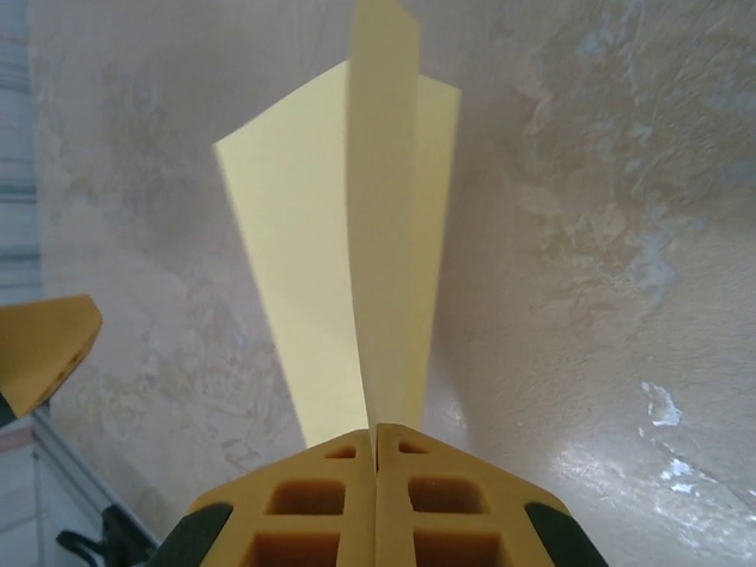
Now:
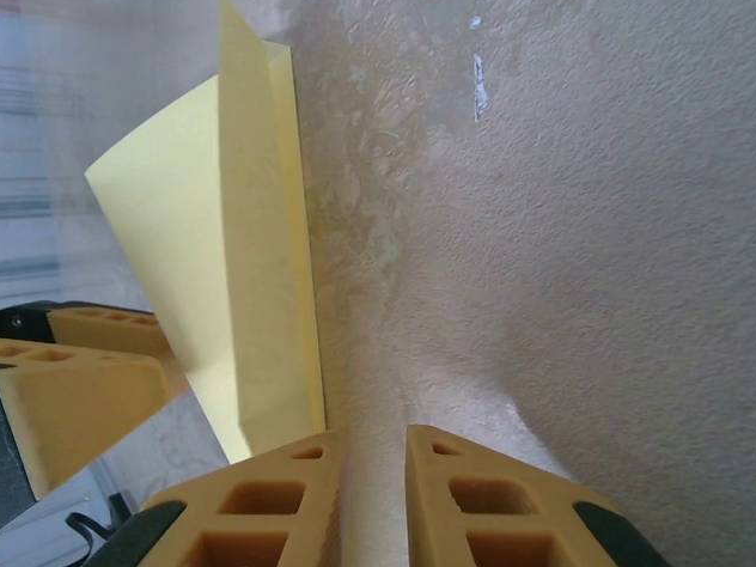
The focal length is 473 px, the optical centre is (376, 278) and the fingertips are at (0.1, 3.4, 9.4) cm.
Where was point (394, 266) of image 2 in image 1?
[659, 288]
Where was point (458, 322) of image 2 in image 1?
[734, 335]
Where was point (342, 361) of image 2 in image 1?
[571, 365]
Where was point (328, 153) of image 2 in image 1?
[585, 191]
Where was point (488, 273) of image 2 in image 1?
out of view
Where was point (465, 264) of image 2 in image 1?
[751, 292]
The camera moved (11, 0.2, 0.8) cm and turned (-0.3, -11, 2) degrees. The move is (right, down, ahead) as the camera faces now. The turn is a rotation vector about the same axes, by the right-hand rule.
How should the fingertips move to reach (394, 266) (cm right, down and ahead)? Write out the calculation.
Same point in image 1: (659, 288)
Lens distortion: small
Corrected for the turn = (659, 288) rotated by (0.3, 11, -2) degrees = (800, 274)
Disparity in x = 800 - 394 = 406 px
Pixels from centre = 800 - 376 = 424 px
Depth = (focal length * move right - pixels from centre * move ahead) / disparity = (473 * 11 - 424 * 0.8) / 406 = (5203 - 339.2) / 406 = 4863.8 / 406 = 12.0 cm
Right of the camera = (x - centre x) * depth / focal length = (394 - 376) * 12.0 / 473 = 0.5 cm
Down from the camera = (y - centre y) * depth / focal length = (266 - 278) * 12.0 / 473 = -0.3 cm
From the fingertips = (right, down, depth) - fingertips = (0.5, -0.3, 12.0) - (0.1, 3.4, 9.4) = (0.4, -3.7, 2.6) cm
If I closed now, would that point be between the fingertips? no
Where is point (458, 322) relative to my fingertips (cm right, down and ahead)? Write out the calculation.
Same point in image 1: (734, 335)
Lens distortion: small
Corrected for the turn = (734, 335) rotated by (0.3, 11, -2) degrees = (906, 327)
Disparity in x = 906 - 458 = 448 px
Pixels from centre = 906 - 376 = 530 px
Depth = (focal length * move right - pixels from centre * move ahead) / disparity = (473 * 11 - 530 * 0.8) / 448 = (5203 - 424) / 448 = 4779 / 448 = 10.7 cm
Right of the camera = (x - centre x) * depth / focal length = (458 - 376) * 10.7 / 473 = 1.9 cm
Down from the camera = (y - centre y) * depth / focal length = (322 - 278) * 10.7 / 473 = 1.0 cm
From the fingertips = (right, down, depth) - fingertips = (1.9, 1.0, 10.7) - (0.1, 3.4, 9.4) = (1.8, -2.4, 1.3) cm
If I closed now, would that point be between the fingertips? no
